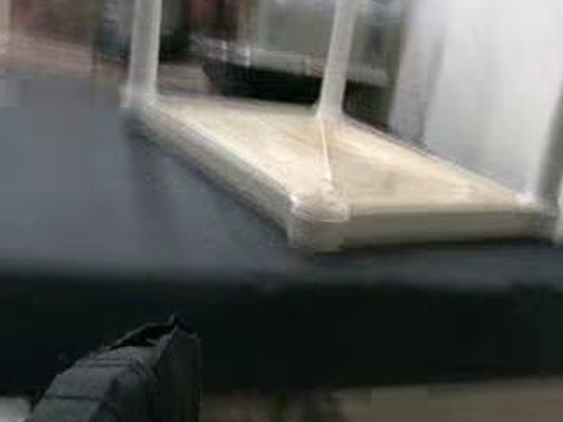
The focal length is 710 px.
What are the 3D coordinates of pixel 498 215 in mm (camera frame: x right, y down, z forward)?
(257, 5, 822)

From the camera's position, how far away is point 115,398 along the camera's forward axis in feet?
0.264

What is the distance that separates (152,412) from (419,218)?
0.692 metres

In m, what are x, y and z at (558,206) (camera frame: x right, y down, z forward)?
(0.345, -0.006, 0.858)

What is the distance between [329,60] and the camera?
3.990 feet

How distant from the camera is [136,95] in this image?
40.65 inches

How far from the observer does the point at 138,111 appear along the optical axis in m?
1.015

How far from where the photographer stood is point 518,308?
66.9 centimetres

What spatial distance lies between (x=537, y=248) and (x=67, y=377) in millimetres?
783

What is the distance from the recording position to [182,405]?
99 millimetres

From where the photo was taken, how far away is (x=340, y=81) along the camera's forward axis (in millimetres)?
1213

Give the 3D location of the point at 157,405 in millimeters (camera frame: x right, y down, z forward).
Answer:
(-15, 24, 89)

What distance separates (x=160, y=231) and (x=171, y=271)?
94 millimetres

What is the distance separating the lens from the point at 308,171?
0.865 metres

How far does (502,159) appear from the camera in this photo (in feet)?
3.248
